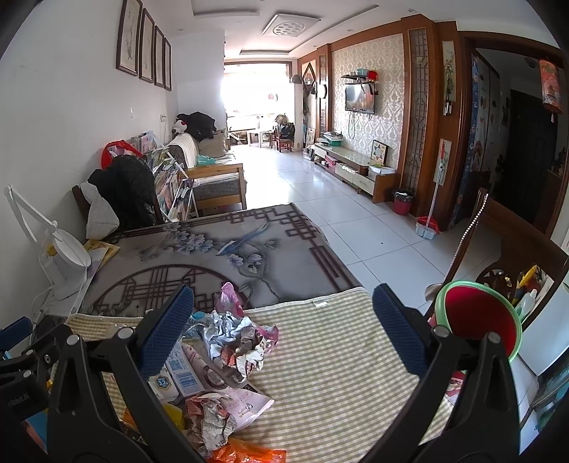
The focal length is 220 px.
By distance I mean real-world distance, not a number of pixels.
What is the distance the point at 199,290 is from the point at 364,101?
322.6 centimetres

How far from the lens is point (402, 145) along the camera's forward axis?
7.266ft

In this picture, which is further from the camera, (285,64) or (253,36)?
(285,64)

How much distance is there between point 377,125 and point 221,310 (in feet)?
10.107

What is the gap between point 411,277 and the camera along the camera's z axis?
1419 mm

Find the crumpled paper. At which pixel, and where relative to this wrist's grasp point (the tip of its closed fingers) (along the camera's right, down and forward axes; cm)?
[231, 331], offset (-7.7, 12.3, 16.1)

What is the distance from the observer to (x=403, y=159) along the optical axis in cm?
226.1

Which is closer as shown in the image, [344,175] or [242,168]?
[242,168]

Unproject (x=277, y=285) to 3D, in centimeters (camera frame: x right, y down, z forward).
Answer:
(-1.1, 13.5, 46.7)

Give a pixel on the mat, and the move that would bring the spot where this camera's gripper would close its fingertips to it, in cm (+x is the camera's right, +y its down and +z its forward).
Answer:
(338, 353), offset (9.3, 18.2, 18.7)

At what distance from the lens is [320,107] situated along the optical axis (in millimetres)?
3882

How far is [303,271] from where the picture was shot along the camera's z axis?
19.76 inches

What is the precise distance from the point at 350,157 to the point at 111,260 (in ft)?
10.055

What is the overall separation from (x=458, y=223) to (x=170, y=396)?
2.939 meters

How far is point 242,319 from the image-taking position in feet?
1.037

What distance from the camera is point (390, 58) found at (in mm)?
1949

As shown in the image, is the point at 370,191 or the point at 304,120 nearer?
the point at 370,191

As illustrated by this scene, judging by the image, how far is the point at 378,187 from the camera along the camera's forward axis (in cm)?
244.4

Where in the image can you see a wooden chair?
[516, 256]

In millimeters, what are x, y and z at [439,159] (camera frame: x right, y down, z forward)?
(1586, -655, 1737)
